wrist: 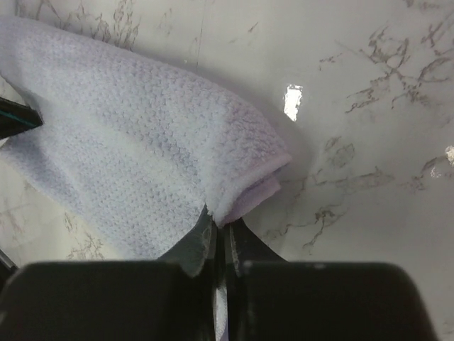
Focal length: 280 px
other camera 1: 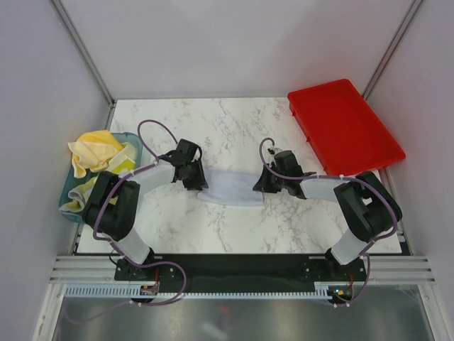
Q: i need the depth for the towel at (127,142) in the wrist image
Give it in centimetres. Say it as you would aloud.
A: sixteen centimetres
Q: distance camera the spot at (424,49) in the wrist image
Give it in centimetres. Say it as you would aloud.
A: nine centimetres
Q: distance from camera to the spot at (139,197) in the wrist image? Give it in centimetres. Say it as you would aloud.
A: eighteen centimetres
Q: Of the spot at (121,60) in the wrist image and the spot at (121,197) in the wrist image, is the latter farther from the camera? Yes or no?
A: yes
